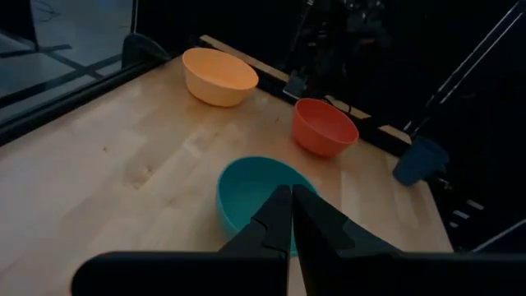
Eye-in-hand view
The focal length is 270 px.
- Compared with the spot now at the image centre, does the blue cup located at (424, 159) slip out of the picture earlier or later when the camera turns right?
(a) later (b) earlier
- a
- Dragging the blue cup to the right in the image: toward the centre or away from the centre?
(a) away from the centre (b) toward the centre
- a
